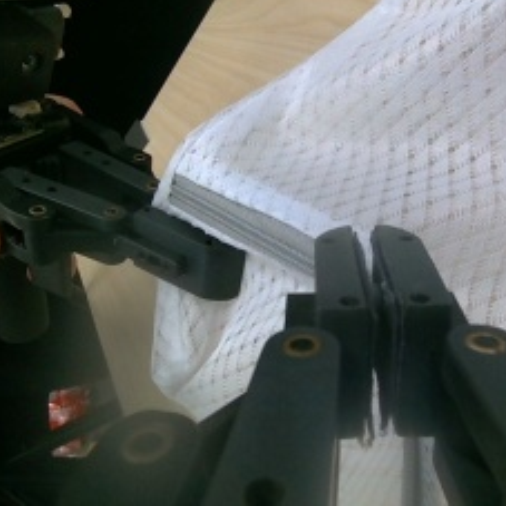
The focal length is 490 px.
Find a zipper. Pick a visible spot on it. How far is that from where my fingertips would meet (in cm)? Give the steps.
Where the fingertips would meet: pixel (358, 266), depth ≈ 11.2 cm
Zipper: pixel (239, 224), depth ≈ 13.2 cm
Forward = object depth − fingertip depth = 13.2 − 11.2 = 2.0 cm
Right of the fingertips ≈ -3.1 cm
Down from the fingertips ≈ -1.0 cm
Distance = √(forward² + right² + down²) = √(2.0² + (-3.1)² + (-1.0)²) = 3.8 cm
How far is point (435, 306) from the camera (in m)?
0.07
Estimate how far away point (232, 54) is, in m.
0.34
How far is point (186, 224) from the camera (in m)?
0.14
